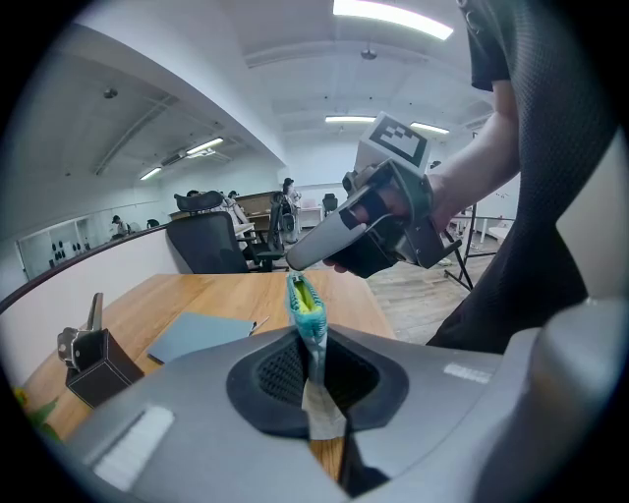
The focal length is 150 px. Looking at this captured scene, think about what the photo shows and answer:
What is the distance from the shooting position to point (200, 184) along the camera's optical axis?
12.091 feet

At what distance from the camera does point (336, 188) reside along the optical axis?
3.963 meters

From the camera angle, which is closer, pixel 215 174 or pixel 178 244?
pixel 178 244

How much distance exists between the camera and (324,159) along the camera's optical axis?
3.684 metres

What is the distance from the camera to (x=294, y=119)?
2.782m

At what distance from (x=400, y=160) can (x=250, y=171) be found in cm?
463.2

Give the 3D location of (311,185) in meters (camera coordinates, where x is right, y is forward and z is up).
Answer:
(-0.096, 3.957, 1.800)

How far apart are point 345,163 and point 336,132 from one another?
91.9 centimetres

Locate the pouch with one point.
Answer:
(306, 307)

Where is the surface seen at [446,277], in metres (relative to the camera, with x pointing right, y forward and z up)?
(1.887, 1.685, -0.406)

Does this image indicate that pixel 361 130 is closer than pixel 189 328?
No

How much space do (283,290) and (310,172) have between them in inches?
160.28

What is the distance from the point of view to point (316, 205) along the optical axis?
4163mm

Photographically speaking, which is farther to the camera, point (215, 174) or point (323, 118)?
point (215, 174)

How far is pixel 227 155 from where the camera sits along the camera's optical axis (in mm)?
3509

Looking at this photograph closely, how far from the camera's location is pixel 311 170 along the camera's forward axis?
3794 millimetres

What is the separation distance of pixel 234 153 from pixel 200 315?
481.1 centimetres

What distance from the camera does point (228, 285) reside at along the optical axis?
449 millimetres
